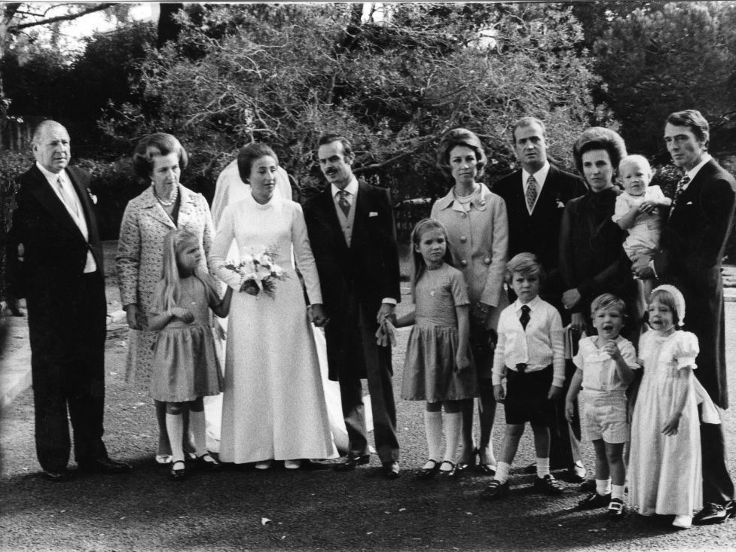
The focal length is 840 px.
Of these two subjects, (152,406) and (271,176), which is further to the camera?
(152,406)

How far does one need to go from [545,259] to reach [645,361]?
3.17ft

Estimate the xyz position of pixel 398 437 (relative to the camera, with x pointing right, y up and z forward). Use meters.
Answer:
(0.23, -1.19, 6.18)

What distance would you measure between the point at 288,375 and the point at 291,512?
1052 mm

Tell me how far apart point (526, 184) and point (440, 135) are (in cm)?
86

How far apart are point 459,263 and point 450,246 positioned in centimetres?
13

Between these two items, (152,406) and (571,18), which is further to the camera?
(152,406)

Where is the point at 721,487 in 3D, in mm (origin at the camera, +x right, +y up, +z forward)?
(2028, -1215, 4800)

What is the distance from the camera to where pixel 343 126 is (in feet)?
19.8

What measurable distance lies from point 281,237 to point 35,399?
6.25 ft

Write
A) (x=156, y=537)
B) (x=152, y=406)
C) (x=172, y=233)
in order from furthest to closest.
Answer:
(x=152, y=406)
(x=172, y=233)
(x=156, y=537)

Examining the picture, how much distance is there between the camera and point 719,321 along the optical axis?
4.87 metres

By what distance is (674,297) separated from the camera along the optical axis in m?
4.73

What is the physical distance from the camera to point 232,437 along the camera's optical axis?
5.70 metres

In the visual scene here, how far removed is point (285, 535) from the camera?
4.70 metres

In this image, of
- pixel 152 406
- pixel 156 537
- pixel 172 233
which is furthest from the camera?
pixel 152 406

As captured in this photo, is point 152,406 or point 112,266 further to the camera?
point 152,406

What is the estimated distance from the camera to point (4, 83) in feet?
18.4

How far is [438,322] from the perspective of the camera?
213 inches

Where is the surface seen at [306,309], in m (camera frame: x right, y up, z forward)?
(-0.42, -0.23, 5.74)

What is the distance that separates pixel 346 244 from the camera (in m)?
5.63

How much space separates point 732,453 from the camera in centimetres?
547

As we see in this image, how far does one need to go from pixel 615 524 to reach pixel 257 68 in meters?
3.90
